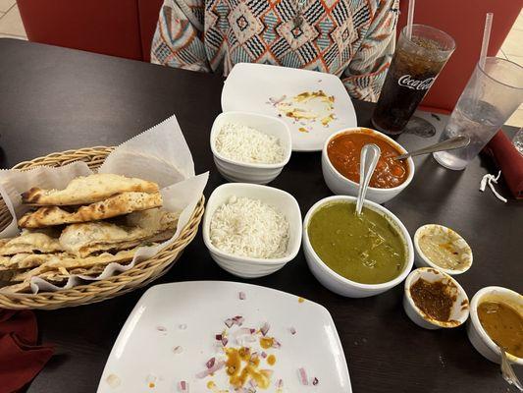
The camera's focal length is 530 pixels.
Operator: Which is nearer to the camera, would you say: the coca-cola cup at (410, 76) or point (93, 290)?
Robot: point (93, 290)
Operator: If you measured from the camera, would the white rectangular plate at (288, 84) or the naan bread at (91, 210) be closer?
Robot: the naan bread
Operator: Camera distance of point (99, 189)? No need to be exact.
Robot: 55cm
Operator: what is distance between the naan bread at (91, 210) and the green curry bowl at (356, 247)
No need to be exact.
Robot: 29cm
Operator: Estimate the true distance between the white bowl of rice at (251, 228) and the coca-cola cup at (410, 76). No need to be exact.
Robot: 33cm
Operator: Measure how far the white rectangular plate at (288, 84) and point (446, 207) are from each other. No need to be exact.
Robot: 32cm
Operator: The green curry bowl at (356, 247) is less than 36cm from camera, true? (yes/no)
Robot: no
Operator: is the white bowl of rice at (251, 228) further away than 140cm from cam
(yes/no)
Robot: no
